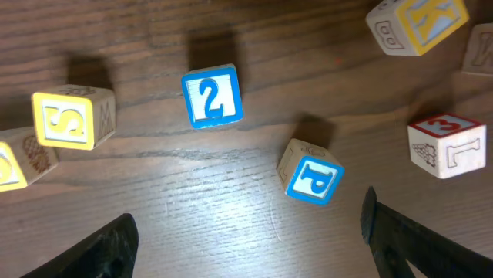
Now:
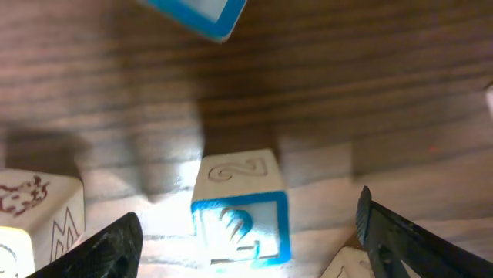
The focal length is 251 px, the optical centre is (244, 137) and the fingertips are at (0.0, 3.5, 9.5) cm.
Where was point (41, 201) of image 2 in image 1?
[93, 93]
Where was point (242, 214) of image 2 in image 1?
[211, 83]
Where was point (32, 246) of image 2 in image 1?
[92, 112]
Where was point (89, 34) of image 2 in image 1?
out of view
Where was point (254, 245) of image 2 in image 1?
[220, 108]
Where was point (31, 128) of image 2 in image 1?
[83, 55]
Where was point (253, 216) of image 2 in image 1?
[218, 85]
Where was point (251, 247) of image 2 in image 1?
[218, 109]
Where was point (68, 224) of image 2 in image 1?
[107, 114]
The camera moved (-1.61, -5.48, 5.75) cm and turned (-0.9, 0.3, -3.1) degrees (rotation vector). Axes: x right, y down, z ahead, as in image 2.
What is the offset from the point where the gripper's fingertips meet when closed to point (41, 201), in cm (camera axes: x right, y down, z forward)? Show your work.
In image 1: (93, 93)
Lens distortion: small
With the camera's turn undone = (93, 93) rotated by (0.9, -0.3, 3.1) degrees = (93, 81)
Shift in y = 81 - 201 = -120 px
Pixels from centre = 81 - 137 = -56 px
Depth = (focal length * move down - pixels from centre * move ahead) / shift = (251 * (-5.48) - (-56) * 5.75) / (-120) = (-1375.48 - (-322)) / (-120) = -1053.48 / (-120) = 8.8 cm
Right of the camera = (x - centre x) * depth / focal length = (41 - 244) * 8.8 / 251 = -7.1 cm
Down from the camera = (y - centre y) * depth / focal length = (201 - 137) * 8.8 / 251 = 2.2 cm
Offset = (right, down, depth) - fingertips = (-7.1, 2.2, 8.8) - (0.0, 3.5, 9.5) = (-7.1, -1.3, -0.7) cm
Would the fingertips close on that exact spot? no
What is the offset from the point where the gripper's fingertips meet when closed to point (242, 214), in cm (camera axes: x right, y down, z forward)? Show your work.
In image 1: (211, 83)
Lens distortion: small
With the camera's turn undone = (211, 83) rotated by (0.9, -0.3, 3.1) degrees = (213, 77)
Shift in y = 77 - 214 = -137 px
Pixels from centre = 77 - 137 = -60 px
Depth = (focal length * move down - pixels from centre * move ahead) / shift = (251 * (-5.48) - (-60) * 5.75) / (-137) = (-1375.48 - (-345)) / (-137) = -1030.48 / (-137) = 7.5 cm
Right of the camera = (x - centre x) * depth / focal length = (242 - 244) * 7.5 / 251 = -0.1 cm
Down from the camera = (y - centre y) * depth / focal length = (214 - 137) * 7.5 / 251 = 2.3 cm
Offset = (right, down, depth) - fingertips = (-0.1, 2.3, 7.5) - (0.0, 3.5, 9.5) = (-0.1, -1.2, -2.0) cm
Would the fingertips close on that exact spot? no
